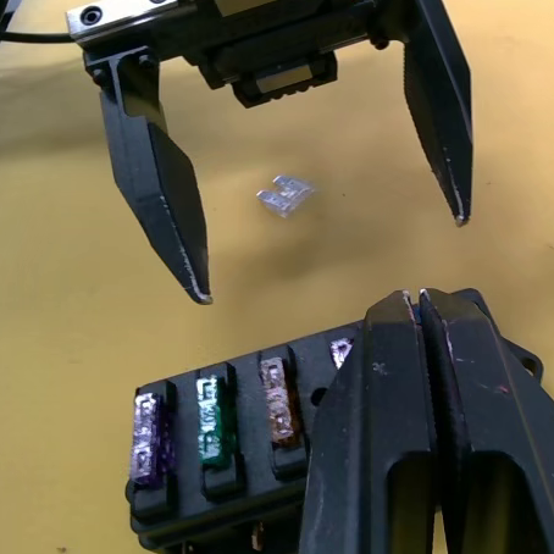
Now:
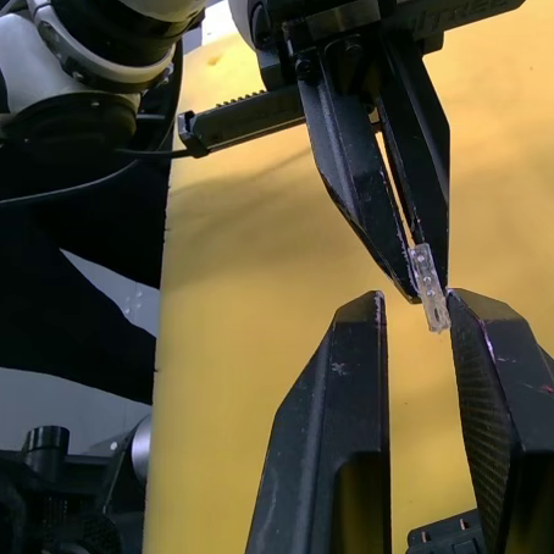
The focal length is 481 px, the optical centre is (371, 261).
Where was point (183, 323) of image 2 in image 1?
out of view
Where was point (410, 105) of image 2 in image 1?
moved
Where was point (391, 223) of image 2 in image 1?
moved
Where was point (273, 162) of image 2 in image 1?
hidden
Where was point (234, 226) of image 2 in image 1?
[58, 104]
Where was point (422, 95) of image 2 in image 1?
moved
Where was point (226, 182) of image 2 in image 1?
[62, 63]
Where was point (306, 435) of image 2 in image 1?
on the gripper
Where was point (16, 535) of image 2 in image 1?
out of view
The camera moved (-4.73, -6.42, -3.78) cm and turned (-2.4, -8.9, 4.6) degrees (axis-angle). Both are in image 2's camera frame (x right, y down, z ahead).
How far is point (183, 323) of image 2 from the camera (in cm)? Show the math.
In image 1: out of view, so can't triangulate
Estimated depth: about 29.8 cm
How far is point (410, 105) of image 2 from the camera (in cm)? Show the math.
In image 1: it moved, so can't triangulate
Estimated depth: about 12.6 cm
